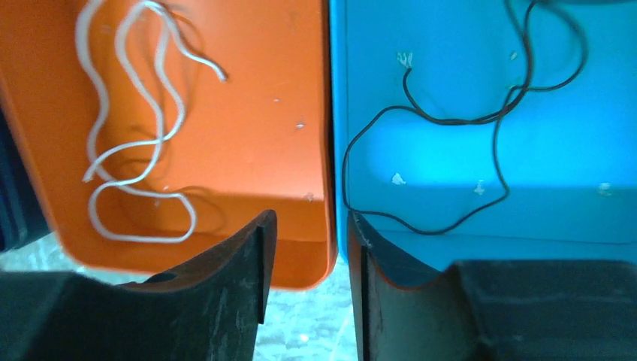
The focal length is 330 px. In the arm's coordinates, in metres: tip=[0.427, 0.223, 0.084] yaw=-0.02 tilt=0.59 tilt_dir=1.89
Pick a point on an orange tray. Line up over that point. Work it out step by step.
Orange tray: at (246, 161)
Where the gripper would land: (339, 173)
Error right in the image: about -0.065 m
Error up in the image: about 0.005 m
Image right, in the arm's axes = (cos(yaw), sin(yaw)) = (cos(-0.02), sin(-0.02)) = (1.000, -0.020)
Image up, in the arm's axes = (-sin(yaw), cos(yaw)) = (0.020, 1.000)
Move = error right * image right + error up * image up = -0.065 * (1.000, -0.020) + 0.005 * (0.020, 1.000) = (-0.065, 0.006) m
New position = tip + move = (0.427, 0.223) + (-0.065, 0.006) = (0.362, 0.229) m
Distance to move = sqrt((-0.065)^2 + 0.006^2) = 0.065 m
Lined up already (within 0.02 m)? 0.065 >= 0.02, so no
